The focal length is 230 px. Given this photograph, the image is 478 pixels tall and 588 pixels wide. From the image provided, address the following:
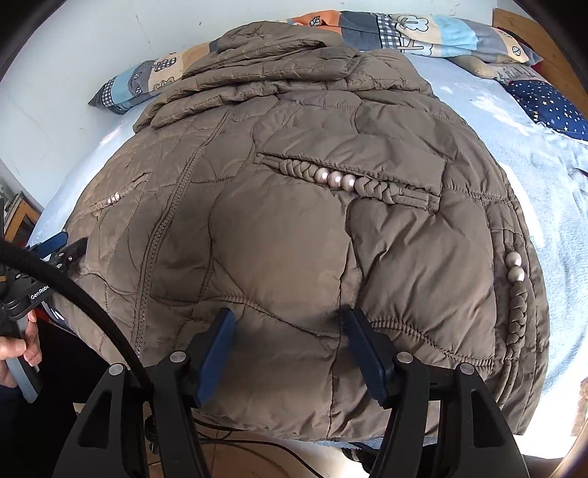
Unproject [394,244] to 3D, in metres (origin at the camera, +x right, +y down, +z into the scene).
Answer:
(0.055, -0.004, 0.108)

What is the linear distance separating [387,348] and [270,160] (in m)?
0.140

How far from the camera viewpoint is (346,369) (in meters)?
0.094

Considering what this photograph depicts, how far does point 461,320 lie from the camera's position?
0.084 m

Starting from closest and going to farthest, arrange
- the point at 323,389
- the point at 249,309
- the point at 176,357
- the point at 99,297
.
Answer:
the point at 176,357 < the point at 323,389 < the point at 249,309 < the point at 99,297

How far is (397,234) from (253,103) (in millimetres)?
223

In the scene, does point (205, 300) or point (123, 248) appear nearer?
point (205, 300)

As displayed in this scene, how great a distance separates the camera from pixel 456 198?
103 millimetres

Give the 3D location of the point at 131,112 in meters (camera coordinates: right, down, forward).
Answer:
(-0.672, -0.589, 0.625)

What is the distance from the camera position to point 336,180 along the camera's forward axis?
0.429 feet

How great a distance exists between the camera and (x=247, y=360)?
10.3 centimetres

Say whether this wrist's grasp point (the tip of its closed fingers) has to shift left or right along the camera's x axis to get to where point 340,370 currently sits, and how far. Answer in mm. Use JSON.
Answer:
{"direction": "right", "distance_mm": 23}

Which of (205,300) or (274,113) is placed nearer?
(205,300)

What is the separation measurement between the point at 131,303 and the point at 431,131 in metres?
0.267

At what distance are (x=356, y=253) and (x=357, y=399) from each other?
0.075 meters

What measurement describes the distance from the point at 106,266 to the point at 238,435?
17.2 centimetres

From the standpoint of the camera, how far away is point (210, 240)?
13.5 cm

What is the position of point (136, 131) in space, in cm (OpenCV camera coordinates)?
(-29.2, -22.9, 30.4)

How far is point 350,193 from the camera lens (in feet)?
0.425

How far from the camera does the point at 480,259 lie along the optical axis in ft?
0.282

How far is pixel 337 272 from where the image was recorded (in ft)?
0.363

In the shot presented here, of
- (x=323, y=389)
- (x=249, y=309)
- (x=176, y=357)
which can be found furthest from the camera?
(x=249, y=309)

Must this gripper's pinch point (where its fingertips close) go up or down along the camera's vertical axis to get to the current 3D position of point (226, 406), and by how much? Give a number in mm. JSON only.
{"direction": "down", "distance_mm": 45}

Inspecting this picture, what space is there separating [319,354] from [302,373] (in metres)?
0.013

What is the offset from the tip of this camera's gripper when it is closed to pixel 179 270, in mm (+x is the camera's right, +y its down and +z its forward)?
(-73, -25, 4)

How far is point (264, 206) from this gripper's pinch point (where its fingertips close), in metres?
0.066

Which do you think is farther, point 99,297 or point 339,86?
point 339,86
